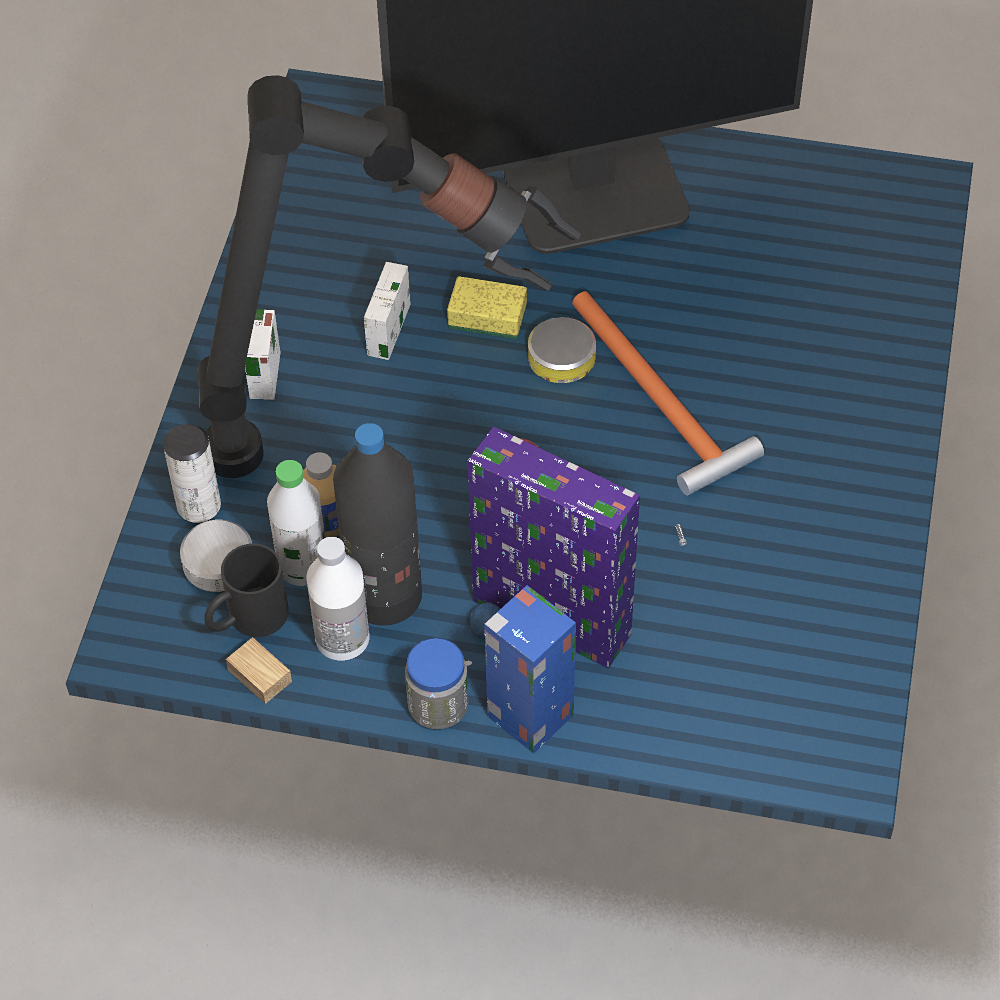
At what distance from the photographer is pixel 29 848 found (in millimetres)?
3491

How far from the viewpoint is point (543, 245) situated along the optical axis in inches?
118.73

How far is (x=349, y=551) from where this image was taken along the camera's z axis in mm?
2591

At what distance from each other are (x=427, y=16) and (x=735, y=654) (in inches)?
32.78

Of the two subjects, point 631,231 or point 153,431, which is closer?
point 631,231

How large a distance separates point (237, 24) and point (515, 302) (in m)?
1.808

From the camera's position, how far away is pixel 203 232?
13.792ft

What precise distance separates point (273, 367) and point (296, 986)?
3.270 feet

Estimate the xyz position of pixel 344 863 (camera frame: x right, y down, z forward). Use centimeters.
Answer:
(-23.3, 54.4, 347.0)

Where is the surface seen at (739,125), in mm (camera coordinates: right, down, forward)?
(448, -701, 4341)

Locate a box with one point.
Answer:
(554, 539)

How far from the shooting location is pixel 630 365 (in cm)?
288.5

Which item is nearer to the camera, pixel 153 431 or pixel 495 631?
pixel 495 631

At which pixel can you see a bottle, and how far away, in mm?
(337, 602), 2567 mm

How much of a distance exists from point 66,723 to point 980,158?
196.3cm

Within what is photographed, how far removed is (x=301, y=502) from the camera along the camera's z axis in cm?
261.0

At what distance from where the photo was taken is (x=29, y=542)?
3.815 m

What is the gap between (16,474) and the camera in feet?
12.779

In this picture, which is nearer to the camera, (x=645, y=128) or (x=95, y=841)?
(x=645, y=128)
